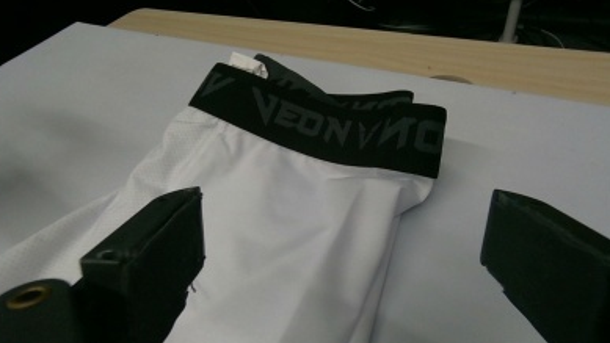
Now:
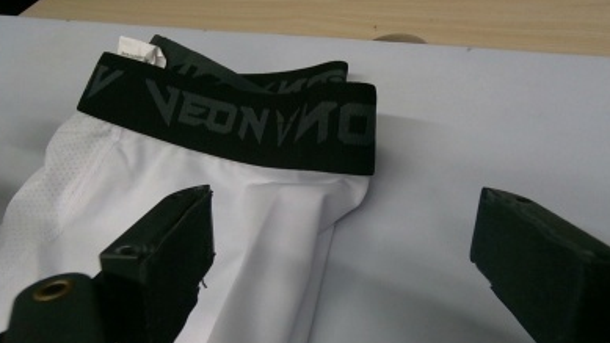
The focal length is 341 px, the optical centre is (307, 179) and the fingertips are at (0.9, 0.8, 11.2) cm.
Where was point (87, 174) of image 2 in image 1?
[195, 156]
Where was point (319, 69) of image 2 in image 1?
[387, 95]
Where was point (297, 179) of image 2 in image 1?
[376, 175]
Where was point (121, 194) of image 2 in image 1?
[222, 174]
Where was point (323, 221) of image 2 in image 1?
[397, 209]
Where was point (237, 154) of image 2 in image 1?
[321, 153]
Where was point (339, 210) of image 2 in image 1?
[407, 203]
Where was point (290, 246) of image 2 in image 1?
[369, 227]
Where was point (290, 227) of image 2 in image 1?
[372, 211]
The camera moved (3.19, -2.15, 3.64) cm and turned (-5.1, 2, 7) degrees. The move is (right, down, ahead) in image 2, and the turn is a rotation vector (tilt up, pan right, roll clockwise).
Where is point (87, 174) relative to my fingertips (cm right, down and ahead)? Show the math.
In image 1: (195, 156)
Lens distortion: small
With the camera's turn undone = (195, 156) rotated by (5.1, -2, -7) degrees = (177, 140)
Disparity in x = 177 - 87 = 90 px
Pixels from centre = 177 - 307 = -130 px
Depth = (focal length * move right - pixels from centre * move ahead) / disparity = (341 * 3.19 - (-130) * 3.64) / 90 = (1087.79 - (-473.2)) / 90 = 1560.99 / 90 = 17.3 cm
Right of the camera = (x - centre x) * depth / focal length = (87 - 307) * 17.3 / 341 = -11.2 cm
Down from the camera = (y - centre y) * depth / focal length = (174 - 179) * 17.3 / 341 = -0.3 cm
From the fingertips = (right, down, depth) - fingertips = (-11.2, -0.3, 17.3) - (0.9, 0.8, 11.2) = (-12.1, -1.1, 6.1) cm
Between the fingers? no
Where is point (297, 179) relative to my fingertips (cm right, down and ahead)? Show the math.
In image 1: (376, 175)
Lens distortion: small
With the camera's turn undone = (376, 175) rotated by (5.1, -2, -7) degrees = (361, 137)
Disparity in x = 361 - 297 = 64 px
Pixels from centre = 361 - 307 = 54 px
Depth = (focal length * move right - pixels from centre * move ahead) / disparity = (341 * 3.19 - 54 * 3.64) / 64 = (1087.79 - 196.56) / 64 = 891.23 / 64 = 13.9 cm
Right of the camera = (x - centre x) * depth / focal length = (297 - 307) * 13.9 / 341 = -0.4 cm
Down from the camera = (y - centre y) * depth / focal length = (179 - 179) * 13.9 / 341 = 0.0 cm
From the fingertips = (right, down, depth) - fingertips = (-0.4, 0.0, 13.9) - (0.9, 0.8, 11.2) = (-1.3, -0.8, 2.7) cm
Between the fingers? no
